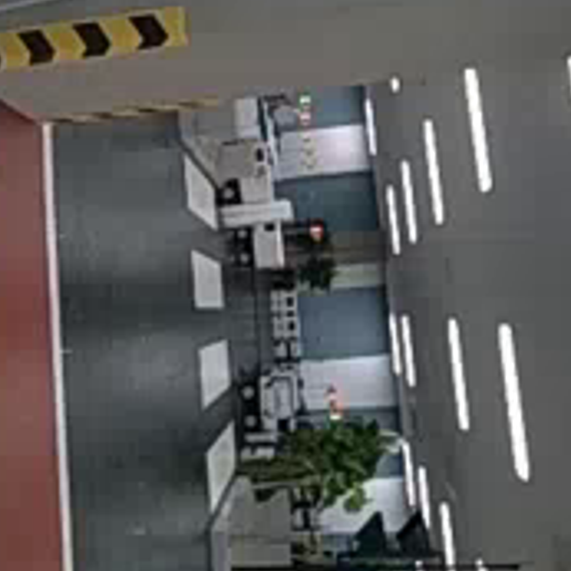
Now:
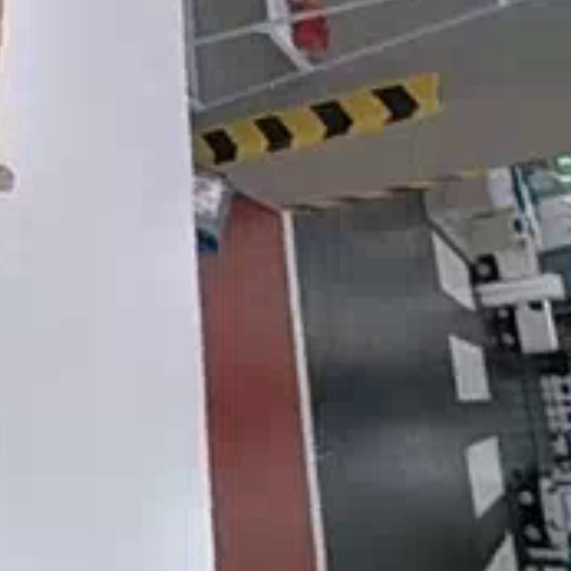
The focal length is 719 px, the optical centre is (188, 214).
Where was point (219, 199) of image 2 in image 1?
out of view
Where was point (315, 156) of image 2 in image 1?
[73, 73]
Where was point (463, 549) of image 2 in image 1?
[190, 435]
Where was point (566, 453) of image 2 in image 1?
[284, 356]
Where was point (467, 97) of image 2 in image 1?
[208, 34]
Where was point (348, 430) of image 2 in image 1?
[93, 331]
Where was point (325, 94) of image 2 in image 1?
[86, 15]
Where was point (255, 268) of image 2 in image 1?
[13, 177]
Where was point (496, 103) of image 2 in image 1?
[232, 43]
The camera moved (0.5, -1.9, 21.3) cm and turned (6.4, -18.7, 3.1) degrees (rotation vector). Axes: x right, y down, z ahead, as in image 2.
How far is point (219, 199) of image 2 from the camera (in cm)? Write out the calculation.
Match in image 1: out of view, so can't triangulate
Depth by eye ≈ 216.8 cm
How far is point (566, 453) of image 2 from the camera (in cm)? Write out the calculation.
Match in image 1: (284, 356)
Lens distortion: small
Without the rotation = (284, 356) rotated by (-6.4, 18.7, -3.1) degrees = (562, 450)
Shift in x = 562 - 566 = -4 px, too small to triangulate
Depth by eye ≈ 1153.1 cm
